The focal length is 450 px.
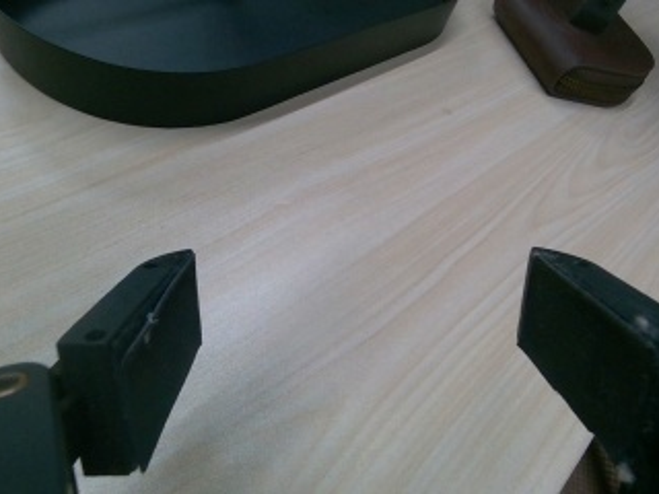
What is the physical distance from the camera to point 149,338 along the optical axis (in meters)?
0.073

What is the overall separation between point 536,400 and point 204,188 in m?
0.155

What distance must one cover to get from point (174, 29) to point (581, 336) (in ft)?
0.775

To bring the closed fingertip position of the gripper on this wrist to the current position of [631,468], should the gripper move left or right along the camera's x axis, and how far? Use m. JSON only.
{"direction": "right", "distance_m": 0.040}

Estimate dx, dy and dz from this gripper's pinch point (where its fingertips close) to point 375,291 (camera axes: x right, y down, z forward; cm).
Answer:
(1.2, 1.0, 6.6)

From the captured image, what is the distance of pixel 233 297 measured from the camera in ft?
0.529

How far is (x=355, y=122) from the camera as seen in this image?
231 millimetres

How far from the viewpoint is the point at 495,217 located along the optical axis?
0.726 feet

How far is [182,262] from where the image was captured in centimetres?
8.9

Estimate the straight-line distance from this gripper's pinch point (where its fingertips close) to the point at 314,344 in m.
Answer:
0.055

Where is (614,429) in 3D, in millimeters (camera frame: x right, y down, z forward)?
(45, 29, 72)

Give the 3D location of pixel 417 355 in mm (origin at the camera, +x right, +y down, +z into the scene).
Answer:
(33, 41, 169)

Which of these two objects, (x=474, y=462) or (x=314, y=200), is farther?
(x=314, y=200)

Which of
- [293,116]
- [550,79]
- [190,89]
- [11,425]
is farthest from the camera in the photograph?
[550,79]

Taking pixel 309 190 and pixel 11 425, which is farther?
pixel 309 190

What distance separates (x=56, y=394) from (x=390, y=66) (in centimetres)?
25.4

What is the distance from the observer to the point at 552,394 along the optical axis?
175 mm

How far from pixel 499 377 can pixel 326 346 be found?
0.069m

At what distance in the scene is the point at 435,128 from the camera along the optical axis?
247 mm

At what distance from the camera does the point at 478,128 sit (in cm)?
25.8

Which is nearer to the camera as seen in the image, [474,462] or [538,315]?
[538,315]

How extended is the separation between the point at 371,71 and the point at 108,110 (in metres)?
0.146

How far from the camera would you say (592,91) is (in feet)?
0.981

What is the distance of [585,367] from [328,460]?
9.0cm

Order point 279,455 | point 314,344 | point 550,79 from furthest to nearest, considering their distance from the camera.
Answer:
point 550,79 → point 314,344 → point 279,455

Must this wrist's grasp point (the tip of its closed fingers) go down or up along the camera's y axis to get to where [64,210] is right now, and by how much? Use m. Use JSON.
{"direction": "up", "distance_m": 0.021}

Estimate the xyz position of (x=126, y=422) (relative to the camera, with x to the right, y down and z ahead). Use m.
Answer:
(-0.030, 0.026, 0.066)
